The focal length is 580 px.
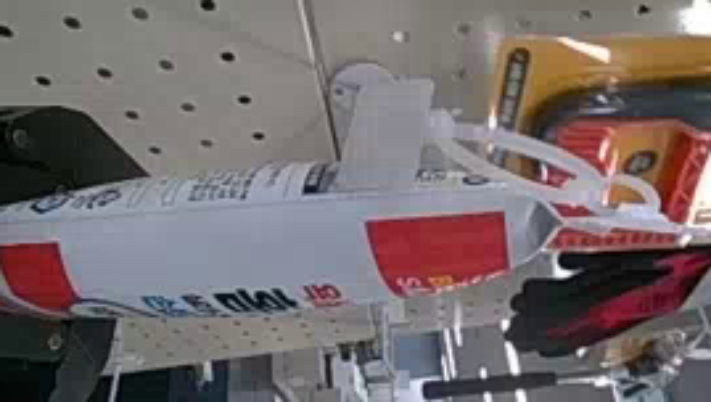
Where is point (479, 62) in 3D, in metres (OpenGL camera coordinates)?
(0.063, 0.070, -0.290)

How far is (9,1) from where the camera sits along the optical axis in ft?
0.798

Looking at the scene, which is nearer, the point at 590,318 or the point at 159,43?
the point at 159,43

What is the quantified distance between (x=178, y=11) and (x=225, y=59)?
0.104ft

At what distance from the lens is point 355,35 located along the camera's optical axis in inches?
10.64

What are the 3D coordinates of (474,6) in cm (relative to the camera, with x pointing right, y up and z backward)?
(5.4, 8.8, -26.1)

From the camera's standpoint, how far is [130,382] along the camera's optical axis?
1.731m

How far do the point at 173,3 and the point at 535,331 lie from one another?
11.92 inches

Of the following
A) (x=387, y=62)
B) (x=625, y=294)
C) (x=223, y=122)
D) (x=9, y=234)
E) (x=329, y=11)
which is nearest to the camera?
(x=9, y=234)

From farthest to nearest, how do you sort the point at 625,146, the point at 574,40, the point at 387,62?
1. the point at 387,62
2. the point at 625,146
3. the point at 574,40

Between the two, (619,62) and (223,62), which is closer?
(619,62)

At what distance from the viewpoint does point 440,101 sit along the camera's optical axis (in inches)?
12.26

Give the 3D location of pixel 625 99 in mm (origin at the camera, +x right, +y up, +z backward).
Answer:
(97, 37, -201)

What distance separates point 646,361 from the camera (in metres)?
0.522

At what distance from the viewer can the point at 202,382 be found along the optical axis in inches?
79.62

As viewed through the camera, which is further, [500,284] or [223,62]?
[500,284]

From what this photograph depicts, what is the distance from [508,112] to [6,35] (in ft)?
0.703

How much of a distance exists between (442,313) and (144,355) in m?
0.313

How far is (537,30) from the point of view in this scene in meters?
0.275

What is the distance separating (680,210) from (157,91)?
0.830 ft

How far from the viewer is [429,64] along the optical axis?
0.288 meters

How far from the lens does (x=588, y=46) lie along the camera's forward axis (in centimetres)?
19.3

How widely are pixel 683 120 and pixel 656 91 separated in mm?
16
